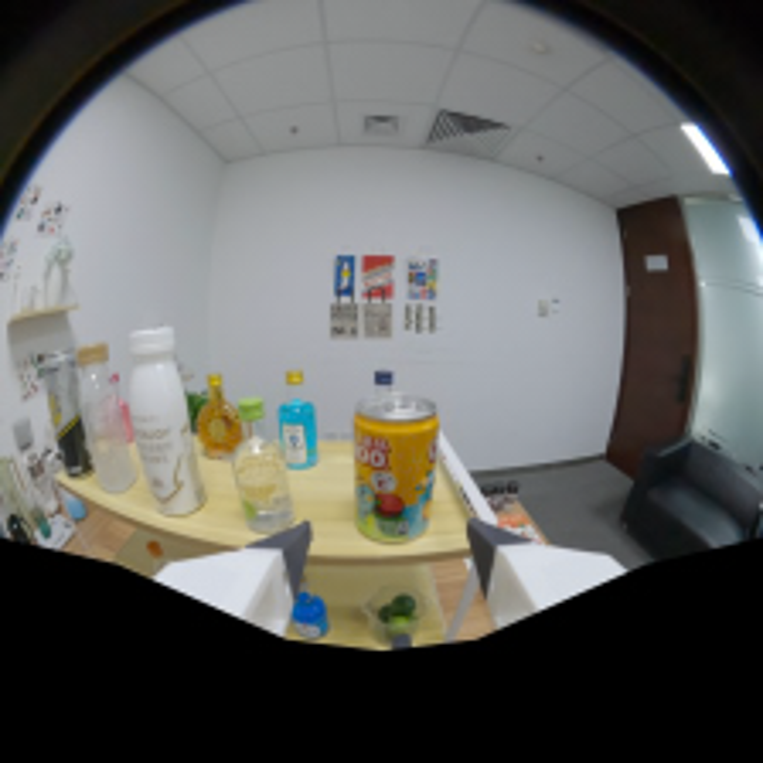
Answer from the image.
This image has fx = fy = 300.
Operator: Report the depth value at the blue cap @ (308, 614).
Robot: 21.4 cm.
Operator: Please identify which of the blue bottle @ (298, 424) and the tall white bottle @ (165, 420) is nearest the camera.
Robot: The tall white bottle.
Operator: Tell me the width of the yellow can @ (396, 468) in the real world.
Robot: 4.8 cm.
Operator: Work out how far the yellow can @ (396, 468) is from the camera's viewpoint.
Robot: 16.9 cm.
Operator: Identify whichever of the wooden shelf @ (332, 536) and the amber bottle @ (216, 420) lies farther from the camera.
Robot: The amber bottle.
